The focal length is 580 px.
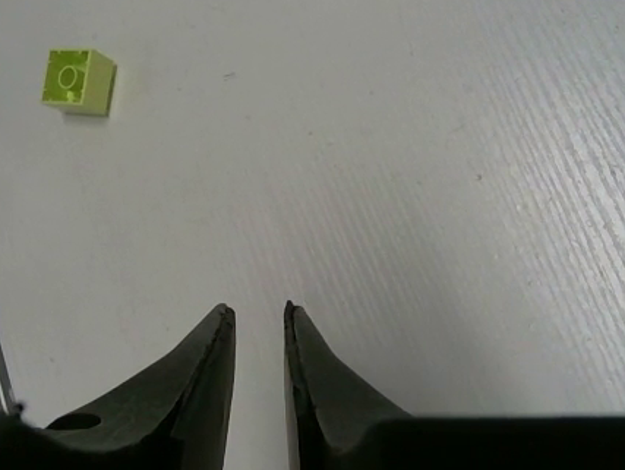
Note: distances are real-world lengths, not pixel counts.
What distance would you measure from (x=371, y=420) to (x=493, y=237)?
0.186m

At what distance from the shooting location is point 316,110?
0.284 meters

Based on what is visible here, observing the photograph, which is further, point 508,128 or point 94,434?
point 508,128

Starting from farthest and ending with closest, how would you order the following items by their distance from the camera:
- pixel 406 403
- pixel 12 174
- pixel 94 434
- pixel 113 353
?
pixel 12 174, pixel 113 353, pixel 406 403, pixel 94 434

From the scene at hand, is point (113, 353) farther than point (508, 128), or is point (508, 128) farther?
point (113, 353)

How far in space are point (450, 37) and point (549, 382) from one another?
156 millimetres

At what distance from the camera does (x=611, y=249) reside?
0.766 ft

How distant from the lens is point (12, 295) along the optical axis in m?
0.342

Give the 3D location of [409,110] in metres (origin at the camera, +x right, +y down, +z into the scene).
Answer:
(0.044, -0.057, 0.268)

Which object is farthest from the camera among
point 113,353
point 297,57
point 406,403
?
point 113,353

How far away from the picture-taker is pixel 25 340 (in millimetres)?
335

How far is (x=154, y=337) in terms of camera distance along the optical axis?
0.993ft

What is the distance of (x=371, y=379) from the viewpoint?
261 mm

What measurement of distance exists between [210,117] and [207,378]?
228mm

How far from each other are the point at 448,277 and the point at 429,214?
2.9cm

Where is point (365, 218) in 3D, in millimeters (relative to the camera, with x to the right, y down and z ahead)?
(24, -7, 270)

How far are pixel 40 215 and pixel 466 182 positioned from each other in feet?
0.812

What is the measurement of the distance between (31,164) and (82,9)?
9.9 centimetres

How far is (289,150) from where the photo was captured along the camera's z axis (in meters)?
0.287

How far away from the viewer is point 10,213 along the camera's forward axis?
34.9cm

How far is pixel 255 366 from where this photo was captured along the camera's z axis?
0.281 metres

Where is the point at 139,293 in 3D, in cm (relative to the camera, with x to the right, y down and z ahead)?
(-9.5, 3.2, 30.9)

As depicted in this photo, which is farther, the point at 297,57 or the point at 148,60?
the point at 148,60
